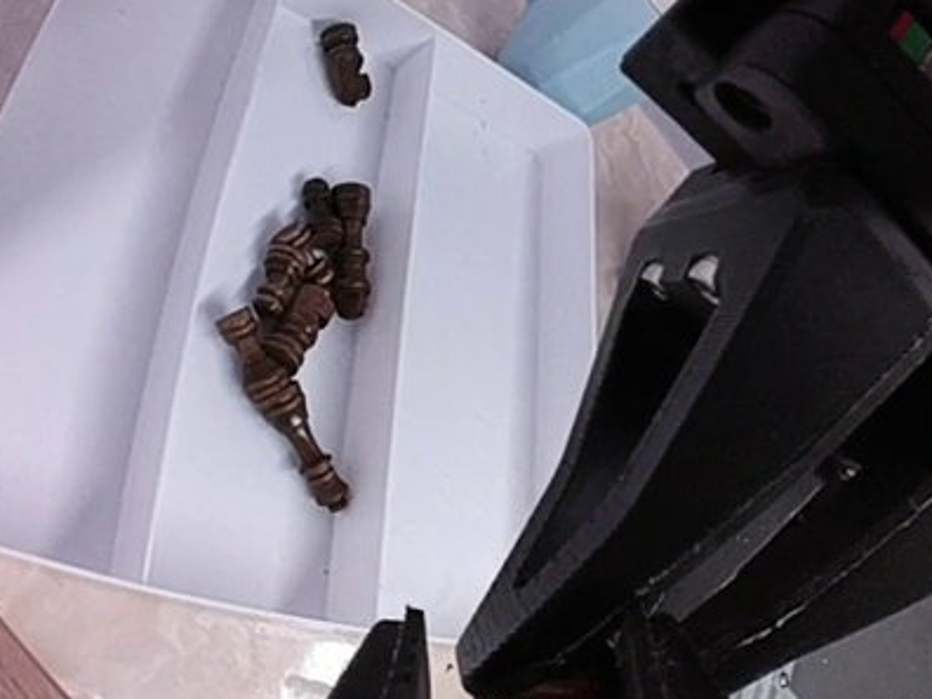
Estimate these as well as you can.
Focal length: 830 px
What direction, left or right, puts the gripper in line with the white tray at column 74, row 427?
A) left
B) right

A) left

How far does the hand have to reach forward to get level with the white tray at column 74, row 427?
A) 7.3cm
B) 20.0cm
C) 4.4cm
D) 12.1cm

D) 12.1cm

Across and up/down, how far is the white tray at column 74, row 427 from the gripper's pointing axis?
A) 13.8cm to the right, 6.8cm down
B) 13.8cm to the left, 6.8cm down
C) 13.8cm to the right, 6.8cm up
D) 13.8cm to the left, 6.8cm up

B) 13.8cm to the left, 6.8cm down

